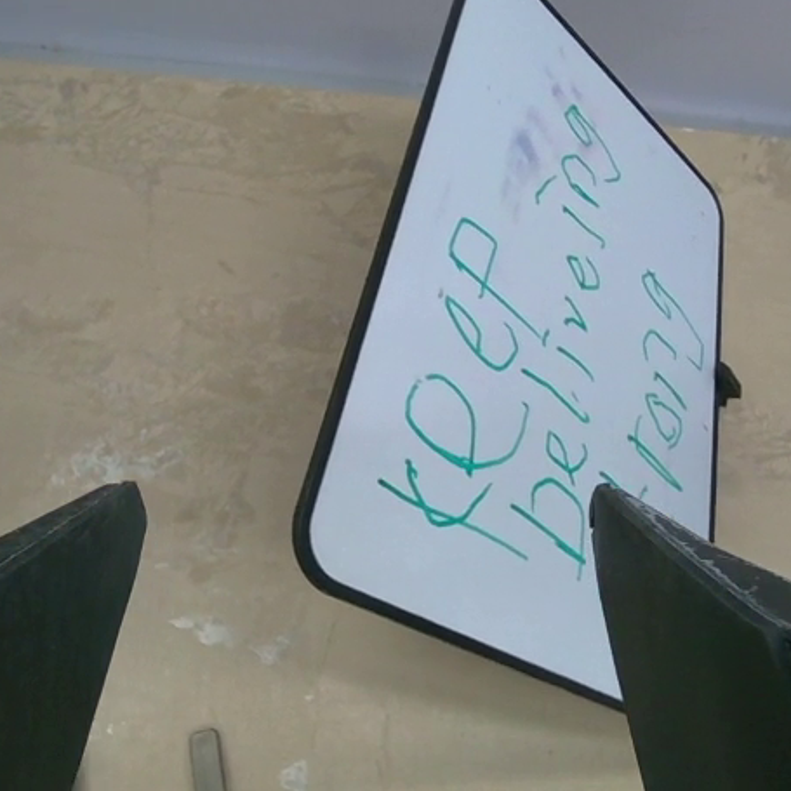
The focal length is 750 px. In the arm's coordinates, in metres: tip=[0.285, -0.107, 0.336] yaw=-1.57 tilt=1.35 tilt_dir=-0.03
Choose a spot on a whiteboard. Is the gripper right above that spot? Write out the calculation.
Whiteboard: at (557, 233)
Spot straight below the gripper: (297, 689)
Gap right in the image ≈ 0.131 m
Gap up in the image ≈ 0.241 m
Image right, in the arm's axes = (cos(yaw), sin(yaw)) = (cos(-1.57), sin(-1.57)) = (0.001, -1.000)
Image up, in the arm's axes = (-sin(yaw), cos(yaw)) = (1.000, 0.001)
Move = gap right × image right + gap up × image up = 0.131 × (0.001, -1.000) + 0.241 × (1.000, 0.001) = (0.241, -0.131) m
Goal = tip + move = (0.285, -0.107) + (0.241, -0.131) = (0.526, -0.238) m
Distance to move = √(0.241² + (-0.131)²) = 0.274 m
Lined up (within 0.02 m)? 0.274 ≥ 0.02, so no
